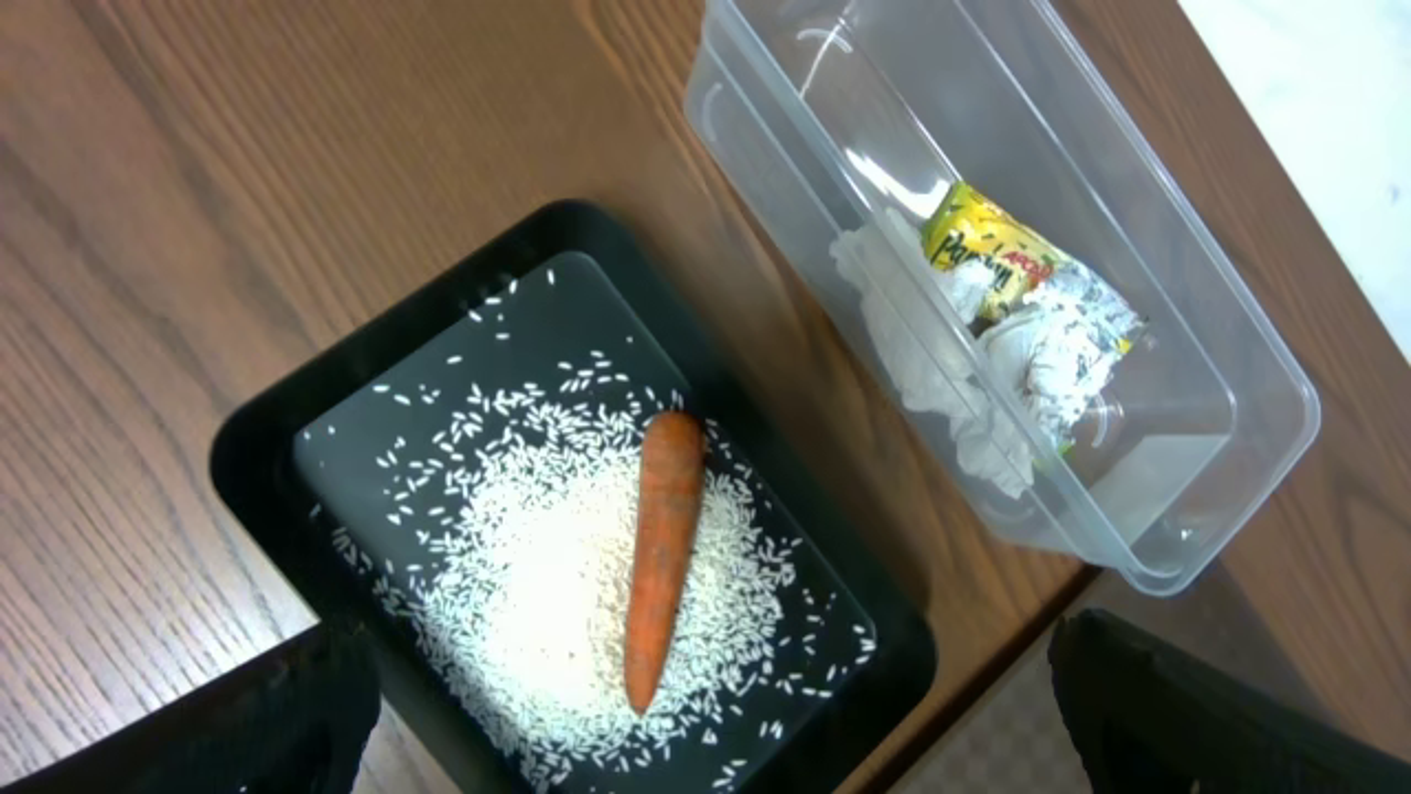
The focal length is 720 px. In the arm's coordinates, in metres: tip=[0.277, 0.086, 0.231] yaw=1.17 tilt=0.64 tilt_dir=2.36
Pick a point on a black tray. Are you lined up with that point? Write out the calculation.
Black tray: at (292, 470)
Where the gripper would land if it went straight down: (567, 539)
Error right in the picture ≈ -0.115 m
Error up in the picture ≈ 0.028 m
Picture right, in the arm's axes = (cos(yaw), sin(yaw)) = (cos(1.17), sin(1.17)) = (0.390, 0.921)
Picture up, in the arm's axes = (-sin(yaw), cos(yaw)) = (-0.921, 0.390)
Move = error right * picture right + error up * picture up = -0.115 * (0.390, 0.921) + 0.028 * (-0.921, 0.390) = (-0.071, -0.095) m
New position = tip + move = (0.277, 0.086) + (-0.071, -0.095) = (0.206, -0.009) m
Distance to move = sqrt((-0.071)^2 + (-0.095)^2) = 0.119 m
Lined up (within 0.02 m)? 0.119 >= 0.02, so no
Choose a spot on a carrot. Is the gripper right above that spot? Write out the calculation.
Carrot: at (673, 444)
Where the gripper would land if it went straight down: (567, 539)
Error right in the picture ≈ 0.042 m
Error up in the picture ≈ 0.042 m
Picture right, in the arm's axes = (cos(yaw), sin(yaw)) = (cos(1.17), sin(1.17)) = (0.390, 0.921)
Picture up, in the arm's axes = (-sin(yaw), cos(yaw)) = (-0.921, 0.390)
Move = error right * picture right + error up * picture up = 0.042 * (0.390, 0.921) + 0.042 * (-0.921, 0.390) = (-0.022, 0.055) m
New position = tip + move = (0.277, 0.086) + (-0.022, 0.055) = (0.255, 0.141) m
Distance to move = sqrt((-0.022)^2 + 0.055^2) = 0.059 m
Lined up (within 0.02 m)? 0.059 >= 0.02, so no
